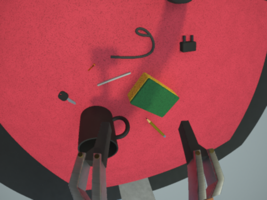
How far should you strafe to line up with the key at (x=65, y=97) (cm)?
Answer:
16.9cm to the left
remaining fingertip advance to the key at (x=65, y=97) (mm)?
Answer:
122mm
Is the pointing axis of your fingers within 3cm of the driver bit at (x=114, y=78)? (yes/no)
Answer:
no
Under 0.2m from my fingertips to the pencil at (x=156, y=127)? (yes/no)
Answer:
no
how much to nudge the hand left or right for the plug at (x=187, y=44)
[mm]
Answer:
105mm to the right
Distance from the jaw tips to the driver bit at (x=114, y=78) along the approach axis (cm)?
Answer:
15.0cm
